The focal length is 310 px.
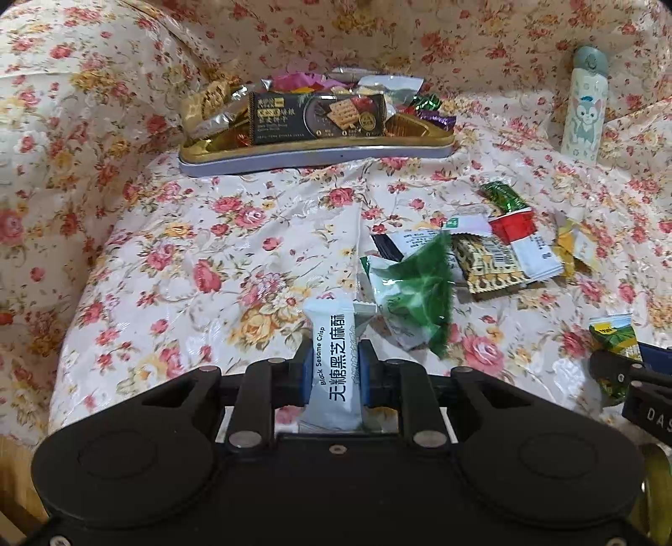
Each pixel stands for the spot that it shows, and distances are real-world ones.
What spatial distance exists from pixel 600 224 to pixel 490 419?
345mm

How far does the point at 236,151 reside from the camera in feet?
0.928

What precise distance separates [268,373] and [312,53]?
448 mm

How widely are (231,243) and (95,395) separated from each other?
6.29 inches

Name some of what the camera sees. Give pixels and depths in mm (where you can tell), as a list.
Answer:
- black cracker box [317, 118]: 282 mm
- floral cloth [210, 252]: 234 mm
- white black-sesame crisp packet [336, 361]: 129 mm
- pale cartoon-cat bottle [584, 103]

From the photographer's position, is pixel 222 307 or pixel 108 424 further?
pixel 222 307

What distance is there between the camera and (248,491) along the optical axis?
0.045 m

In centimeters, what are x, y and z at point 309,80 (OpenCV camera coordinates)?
(-3.7, -24.4, 34.0)

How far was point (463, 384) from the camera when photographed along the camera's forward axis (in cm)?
8.4

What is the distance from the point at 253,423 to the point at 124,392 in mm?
158

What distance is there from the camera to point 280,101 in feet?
0.899

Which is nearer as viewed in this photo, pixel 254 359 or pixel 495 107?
pixel 254 359

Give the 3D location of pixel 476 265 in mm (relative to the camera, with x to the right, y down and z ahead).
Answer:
(94, -6, 200)

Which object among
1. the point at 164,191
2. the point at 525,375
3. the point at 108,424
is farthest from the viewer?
the point at 164,191

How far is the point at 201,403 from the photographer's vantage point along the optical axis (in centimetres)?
7.3

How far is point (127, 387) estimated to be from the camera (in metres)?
0.161

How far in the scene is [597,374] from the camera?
0.506 ft

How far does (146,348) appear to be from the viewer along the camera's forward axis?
0.181 meters
